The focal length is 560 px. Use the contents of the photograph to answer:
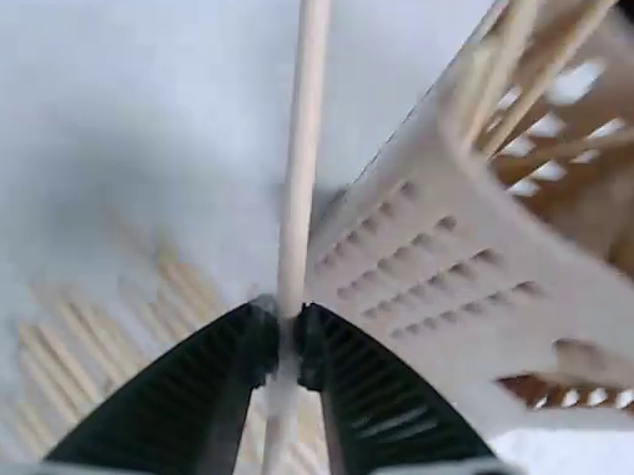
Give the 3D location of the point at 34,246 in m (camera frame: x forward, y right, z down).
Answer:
(0.261, -0.132, 0.004)

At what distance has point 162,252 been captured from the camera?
0.279 m

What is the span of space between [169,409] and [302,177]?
0.060m

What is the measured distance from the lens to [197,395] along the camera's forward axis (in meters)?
0.100

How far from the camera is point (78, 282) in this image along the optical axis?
26.6 centimetres

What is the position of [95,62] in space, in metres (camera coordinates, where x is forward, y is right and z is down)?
(0.292, -0.116, -0.092)

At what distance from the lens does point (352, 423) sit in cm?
9.6

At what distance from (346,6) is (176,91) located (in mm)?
124

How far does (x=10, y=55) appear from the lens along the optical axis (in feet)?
0.924

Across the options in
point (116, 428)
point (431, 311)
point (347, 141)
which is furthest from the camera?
point (347, 141)

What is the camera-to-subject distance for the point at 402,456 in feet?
0.284

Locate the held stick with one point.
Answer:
[303,111]

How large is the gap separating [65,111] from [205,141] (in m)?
0.070

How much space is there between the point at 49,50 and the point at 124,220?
3.89 inches

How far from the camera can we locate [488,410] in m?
0.269

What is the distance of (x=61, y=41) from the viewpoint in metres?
0.291

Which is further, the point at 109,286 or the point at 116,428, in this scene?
the point at 109,286

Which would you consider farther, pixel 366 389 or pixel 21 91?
pixel 21 91
